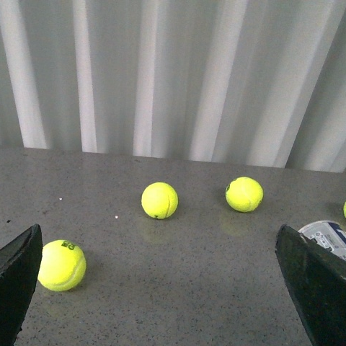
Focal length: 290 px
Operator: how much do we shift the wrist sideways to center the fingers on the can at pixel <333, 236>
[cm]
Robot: 27.3 centimetres right
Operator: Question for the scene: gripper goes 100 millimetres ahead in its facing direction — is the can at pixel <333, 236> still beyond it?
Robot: yes
